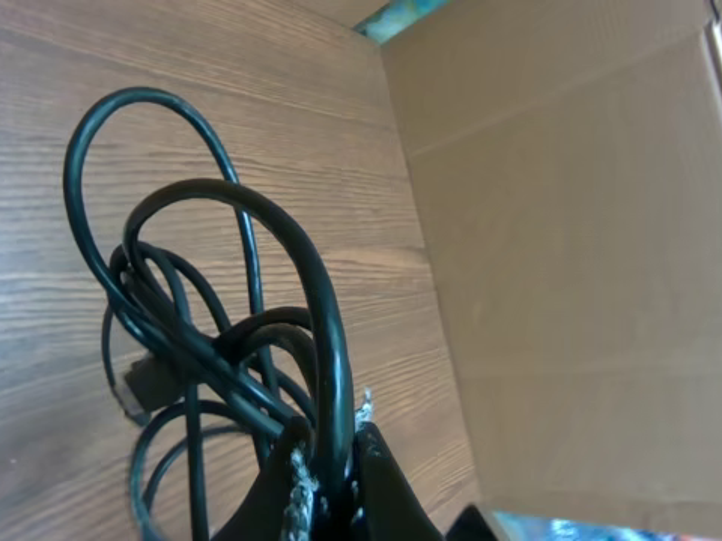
- What's the distance from my viewpoint to point [238, 495] (centimetres)? Reply in plain English.
- The camera is separated from point [238, 495] by 48.0 centimetres.
- What's the distance from my viewpoint to point [444, 60] (centimetres)? Reply in plain English.
- The camera is separated from point [444, 60] by 78.9 centimetres.
- What's the distance from my viewpoint to point [500, 371] (centimetres)? Reply in plain English.
- The camera is separated from point [500, 371] by 76.7 centimetres.
- What's the distance from my viewpoint to point [557, 136] (centimetres)? Reply in plain English.
- The camera is separated from point [557, 136] by 68.6 centimetres.
- What's the distance from my viewpoint to point [276, 462] (centimetres)? Reply in plain English.
- The camera is separated from point [276, 462] by 7.3 centimetres.
- What's the distance from my viewpoint to point [196, 167] (centimetres)? Reply in plain English.
- The camera is separated from point [196, 167] by 52.4 centimetres.
